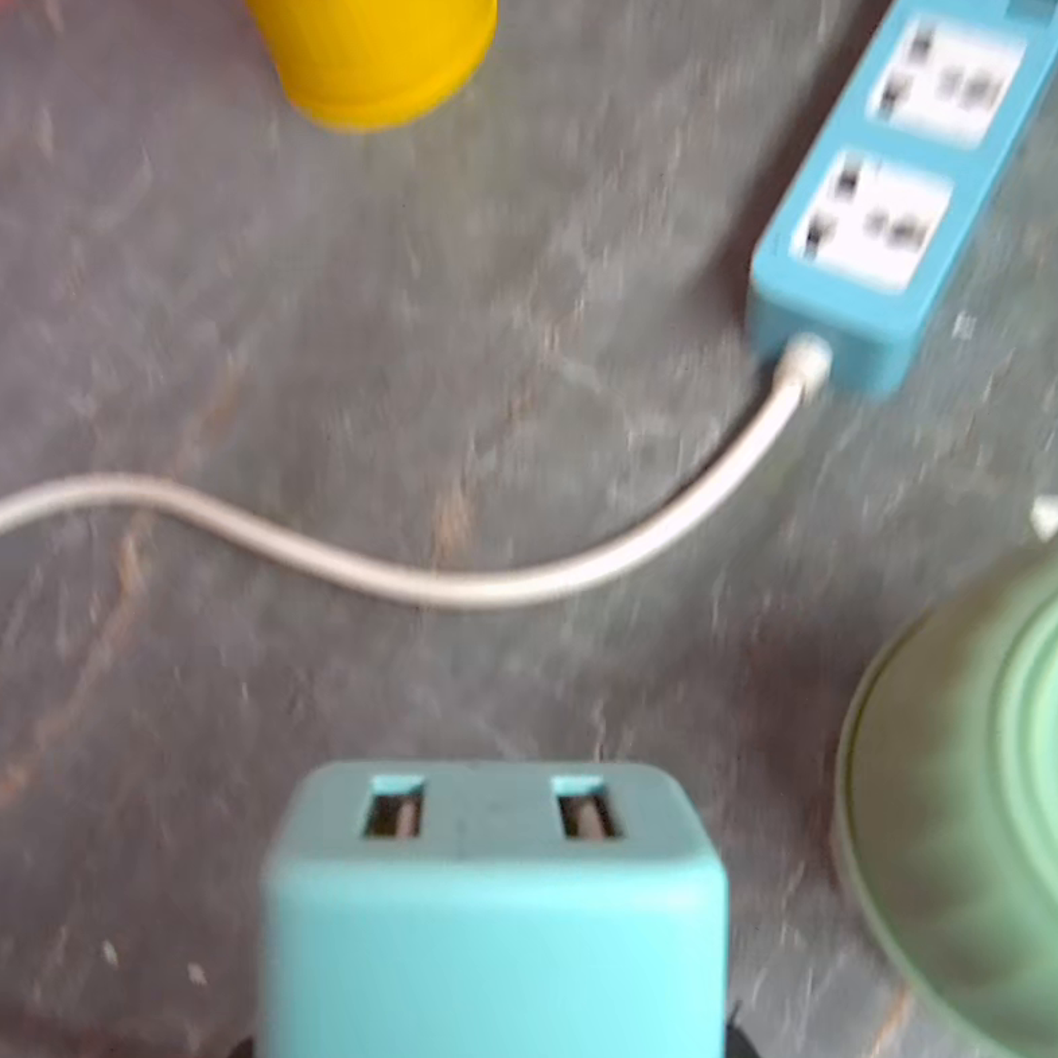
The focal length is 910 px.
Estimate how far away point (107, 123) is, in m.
0.383
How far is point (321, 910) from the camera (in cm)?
7.1
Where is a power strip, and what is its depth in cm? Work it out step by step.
Pixel: (886, 202)
Opposite edges: (854, 78), (1011, 155)
Apparent size = √((1011 - 854)² + (155 - 78)²) = 175 px
Actual size ≈ 4.9 cm
Distance = focal length × actual size / apparent size = 910 × 4.9 / 175 = 25.5 cm
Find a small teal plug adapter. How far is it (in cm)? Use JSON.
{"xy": [490, 1037], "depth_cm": 7.2}
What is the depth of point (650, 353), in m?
0.291
